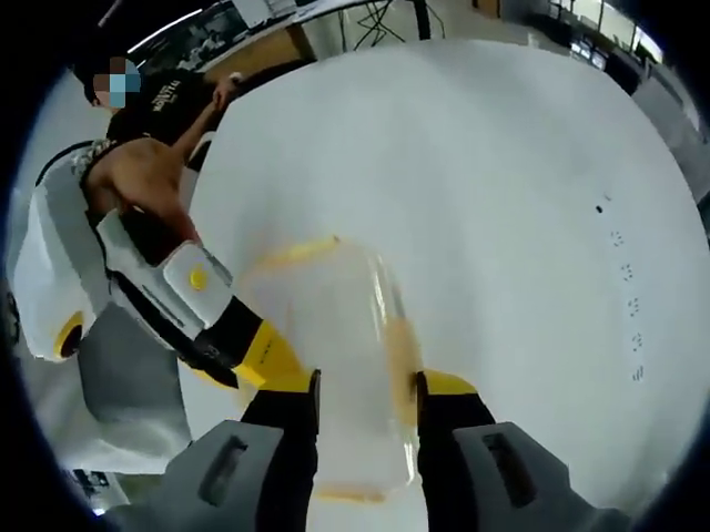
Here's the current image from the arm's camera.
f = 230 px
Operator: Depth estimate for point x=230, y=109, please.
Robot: 40.6 cm, roughly.
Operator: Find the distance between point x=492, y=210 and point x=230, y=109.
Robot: That's roughly 60.2 cm.
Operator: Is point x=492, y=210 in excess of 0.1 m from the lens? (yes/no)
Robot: yes
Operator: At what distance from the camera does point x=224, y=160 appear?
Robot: Roughly 32.9 cm.
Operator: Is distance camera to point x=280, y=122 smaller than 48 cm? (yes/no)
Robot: yes
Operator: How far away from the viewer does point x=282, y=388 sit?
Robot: 8.4 cm, roughly.
